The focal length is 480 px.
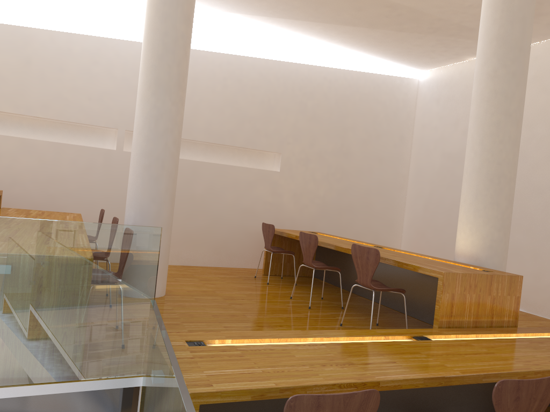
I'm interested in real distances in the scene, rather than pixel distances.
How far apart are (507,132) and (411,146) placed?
3.60m

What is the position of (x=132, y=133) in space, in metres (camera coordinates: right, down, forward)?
(-1.82, -0.93, 6.09)

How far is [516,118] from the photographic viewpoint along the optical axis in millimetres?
4000

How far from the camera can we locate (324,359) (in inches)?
90.7

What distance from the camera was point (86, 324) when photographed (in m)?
2.31

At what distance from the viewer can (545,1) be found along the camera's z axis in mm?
4596

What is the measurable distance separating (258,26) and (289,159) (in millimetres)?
1812

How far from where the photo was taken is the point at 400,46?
21.0 ft

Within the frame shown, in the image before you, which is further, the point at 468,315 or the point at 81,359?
the point at 468,315

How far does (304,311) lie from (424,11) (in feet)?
11.5

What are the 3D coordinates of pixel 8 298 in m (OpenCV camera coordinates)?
(-1.20, 0.42, 2.15)

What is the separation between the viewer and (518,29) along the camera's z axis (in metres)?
3.97

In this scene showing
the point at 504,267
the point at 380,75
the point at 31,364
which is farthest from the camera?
the point at 380,75

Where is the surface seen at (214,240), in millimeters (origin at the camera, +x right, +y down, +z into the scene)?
(-815, 456, 6366)

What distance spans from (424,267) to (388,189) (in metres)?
4.14

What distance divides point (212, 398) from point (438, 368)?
1.18m

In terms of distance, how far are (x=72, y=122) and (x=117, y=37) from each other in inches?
47.4

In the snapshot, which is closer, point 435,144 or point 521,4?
point 521,4

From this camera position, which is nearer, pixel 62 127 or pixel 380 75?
pixel 62 127

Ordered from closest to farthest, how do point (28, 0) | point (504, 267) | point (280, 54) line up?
1. point (504, 267)
2. point (28, 0)
3. point (280, 54)

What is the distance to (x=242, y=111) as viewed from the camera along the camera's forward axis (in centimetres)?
643

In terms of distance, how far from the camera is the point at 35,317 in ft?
7.23

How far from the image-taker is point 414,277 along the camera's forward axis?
15.0ft
